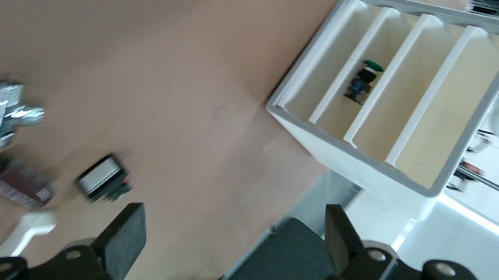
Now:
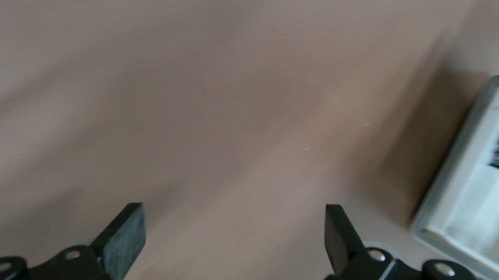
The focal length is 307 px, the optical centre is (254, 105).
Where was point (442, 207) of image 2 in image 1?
[293, 88]
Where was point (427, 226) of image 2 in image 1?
[277, 103]
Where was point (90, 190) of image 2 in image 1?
out of view
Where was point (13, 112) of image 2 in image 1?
out of view
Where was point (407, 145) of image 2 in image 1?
[269, 26]
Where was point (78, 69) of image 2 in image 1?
out of view
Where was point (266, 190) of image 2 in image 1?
[125, 14]
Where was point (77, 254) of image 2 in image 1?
on the gripper
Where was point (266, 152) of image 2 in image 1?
out of view
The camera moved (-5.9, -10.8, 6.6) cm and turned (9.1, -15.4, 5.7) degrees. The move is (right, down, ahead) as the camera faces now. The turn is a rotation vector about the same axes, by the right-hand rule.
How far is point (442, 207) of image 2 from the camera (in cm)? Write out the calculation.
Match in image 1: (293, 88)
Lens distortion: small
With the camera's turn undone = (293, 88) rotated by (-9.1, 15.4, -5.7) degrees = (383, 129)
Disparity in y = 129 - 207 = -78 px
Pixels from centre = 129 - 105 = 24 px
Depth = (focal length * move down - pixels from centre * move ahead) / disparity = (307 * (-10.8) - 24 * 6.6) / (-78) = (-3315.6 - 158.4) / (-78) = -3474 / (-78) = 44.5 cm
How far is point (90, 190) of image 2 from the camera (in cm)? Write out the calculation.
Match in image 1: out of view, so can't triangulate
Estimated depth: about 19.0 cm
